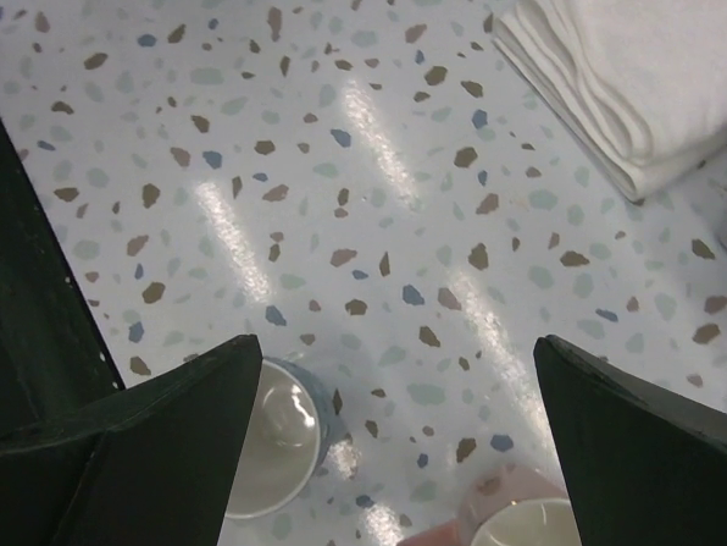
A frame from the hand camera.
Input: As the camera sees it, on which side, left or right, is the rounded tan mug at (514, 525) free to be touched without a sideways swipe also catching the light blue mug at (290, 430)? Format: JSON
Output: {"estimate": "right"}
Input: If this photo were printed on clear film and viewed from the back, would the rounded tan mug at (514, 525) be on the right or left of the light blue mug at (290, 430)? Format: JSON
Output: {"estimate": "left"}
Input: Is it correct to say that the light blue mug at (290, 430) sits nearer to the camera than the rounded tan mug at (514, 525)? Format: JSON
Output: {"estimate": "no"}
